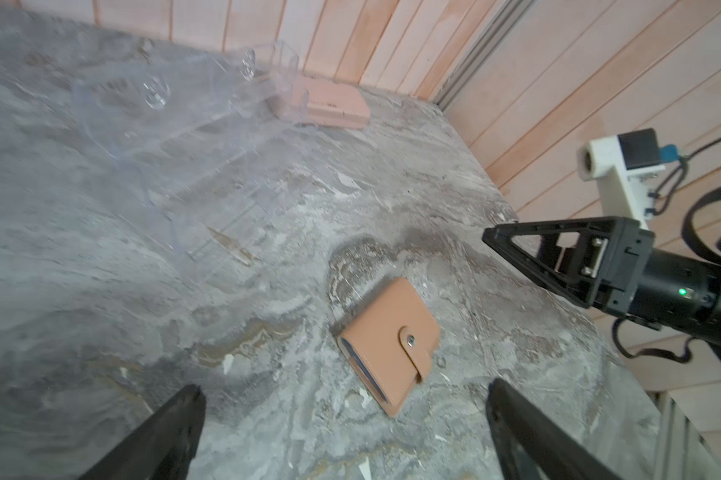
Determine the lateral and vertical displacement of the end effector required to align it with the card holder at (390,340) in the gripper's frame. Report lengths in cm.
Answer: Right 4.2 centimetres, down 11.7 centimetres
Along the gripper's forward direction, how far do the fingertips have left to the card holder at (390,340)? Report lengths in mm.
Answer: 131 millimetres
